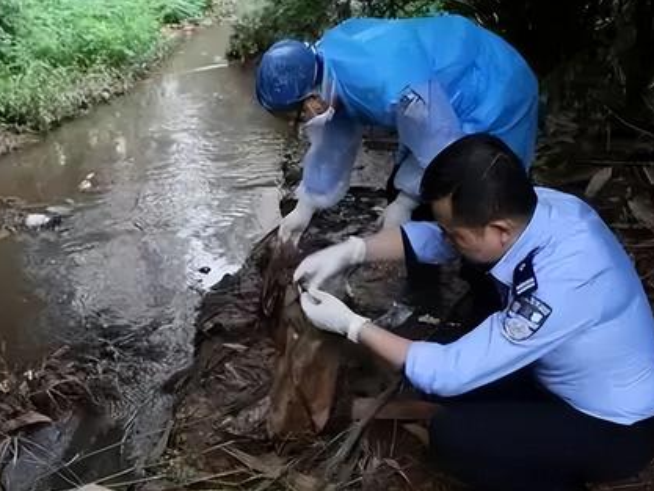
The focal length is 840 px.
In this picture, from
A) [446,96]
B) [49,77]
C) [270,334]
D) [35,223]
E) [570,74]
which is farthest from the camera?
[49,77]

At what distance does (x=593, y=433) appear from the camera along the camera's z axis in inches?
80.3

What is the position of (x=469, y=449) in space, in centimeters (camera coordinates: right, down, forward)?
(36, 52, 214)

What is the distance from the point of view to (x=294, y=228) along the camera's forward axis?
11.2 ft

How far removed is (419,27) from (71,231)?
127 inches

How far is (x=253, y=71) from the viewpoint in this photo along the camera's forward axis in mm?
8942

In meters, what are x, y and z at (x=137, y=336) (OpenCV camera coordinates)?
(-0.92, 0.44, 4.09)

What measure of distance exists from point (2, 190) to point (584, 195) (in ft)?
13.4

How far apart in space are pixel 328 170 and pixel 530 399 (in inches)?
53.0

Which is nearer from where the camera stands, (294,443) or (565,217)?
(565,217)

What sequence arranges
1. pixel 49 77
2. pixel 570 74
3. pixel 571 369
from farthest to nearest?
pixel 49 77
pixel 570 74
pixel 571 369

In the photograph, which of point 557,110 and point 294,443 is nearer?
point 294,443

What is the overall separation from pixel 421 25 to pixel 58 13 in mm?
6639

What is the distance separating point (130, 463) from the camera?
3082mm

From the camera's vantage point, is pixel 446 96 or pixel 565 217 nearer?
pixel 565 217

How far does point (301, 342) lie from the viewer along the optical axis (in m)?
2.67

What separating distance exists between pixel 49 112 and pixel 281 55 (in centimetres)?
480

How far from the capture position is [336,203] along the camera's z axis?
358 cm

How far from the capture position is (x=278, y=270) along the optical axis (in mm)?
3417

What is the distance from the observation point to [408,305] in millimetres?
3090

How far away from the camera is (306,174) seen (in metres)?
3.30

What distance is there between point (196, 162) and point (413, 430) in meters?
4.19

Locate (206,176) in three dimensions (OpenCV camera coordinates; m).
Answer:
(-0.88, -0.50, 6.12)
